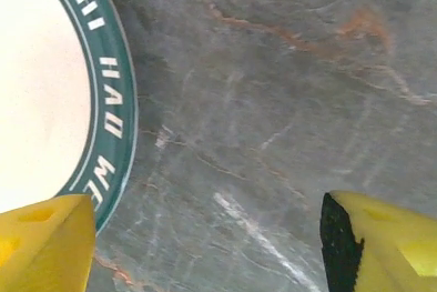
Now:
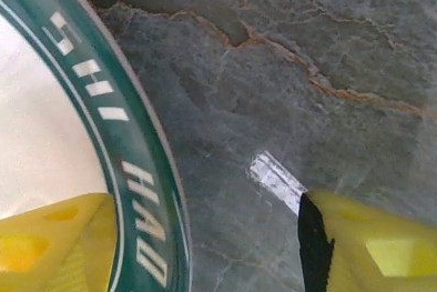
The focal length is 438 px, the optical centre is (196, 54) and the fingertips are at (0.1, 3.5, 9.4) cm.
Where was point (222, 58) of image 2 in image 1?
[161, 0]
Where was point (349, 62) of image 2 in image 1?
[231, 1]
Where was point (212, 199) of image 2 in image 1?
[155, 95]
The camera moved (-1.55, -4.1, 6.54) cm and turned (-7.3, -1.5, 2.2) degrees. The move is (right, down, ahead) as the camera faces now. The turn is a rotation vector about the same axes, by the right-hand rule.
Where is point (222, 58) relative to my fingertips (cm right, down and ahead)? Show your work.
Match in image 1: (161, 0)
Lens distortion: small
With the camera's turn undone = (161, 0) rotated by (7.3, 1.5, -2.2) degrees = (169, -57)
Parallax in y = -57 − 58 = -115 px
Pixels from centre = -57 − 54 = -111 px
Depth = (focal length × move down − pixels from centre × move ahead) / parallax = (438 × (-4.1) − (-111) × 6.54) / (-115) = (-1795.8 − (-725.94)) / (-115) = -1069.86 / (-115) = 9.3 cm
Right of the camera = (x − centre x) × depth / focal length = (222 − 196) × 9.3 / 438 = 0.6 cm
Down from the camera = (y − centre y) × depth / focal length = (58 − 54) × 9.3 / 438 = 0.1 cm
Offset = (right, down, depth) − fingertips = (0.6, 0.1, 9.3) − (0.1, 3.5, 9.4) = (0.5, -3.4, -0.1) cm
Would the fingertips close on that exact spot? no
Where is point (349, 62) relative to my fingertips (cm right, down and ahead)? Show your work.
Match in image 1: (231, 1)
Lens distortion: small
With the camera's turn undone = (231, 1) rotated by (7.3, 1.5, -2.2) degrees = (240, -59)
Parallax in y = -59 − 62 = -121 px
Pixels from centre = -59 − 54 = -113 px
Depth = (focal length × move down − pixels from centre × move ahead) / parallax = (438 × (-4.1) − (-113) × 6.54) / (-121) = (-1795.8 − (-739.02)) / (-121) = -1056.78 / (-121) = 8.7 cm
Right of the camera = (x − centre x) × depth / focal length = (349 − 196) × 8.7 / 438 = 3.0 cm
Down from the camera = (y − centre y) × depth / focal length = (62 − 54) × 8.7 / 438 = 0.2 cm
Offset = (right, down, depth) − fingertips = (3.0, 0.2, 8.7) − (0.1, 3.5, 9.4) = (2.9, -3.3, -0.7) cm
Would the fingertips close on that exact spot? no
